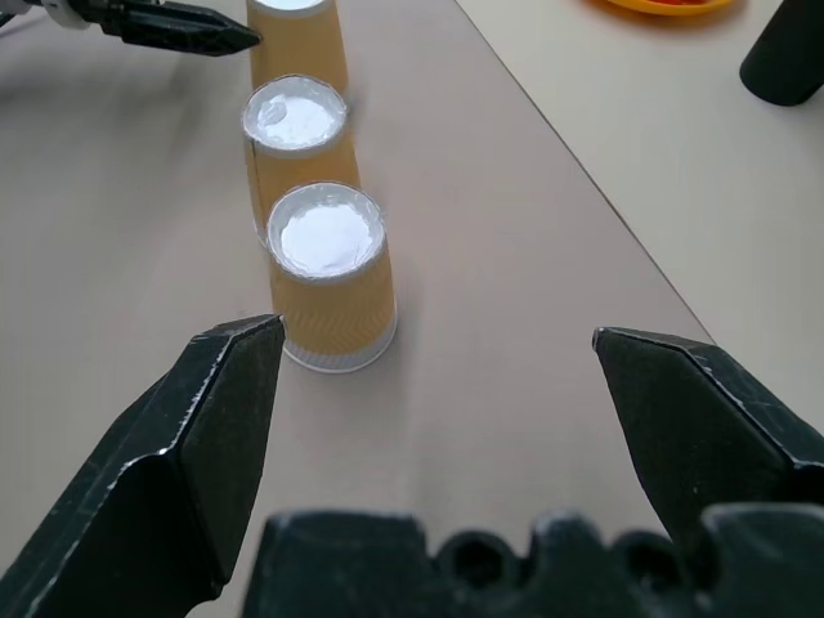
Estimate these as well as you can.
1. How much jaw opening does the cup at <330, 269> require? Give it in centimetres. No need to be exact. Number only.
5
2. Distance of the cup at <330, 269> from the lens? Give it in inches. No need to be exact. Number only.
8
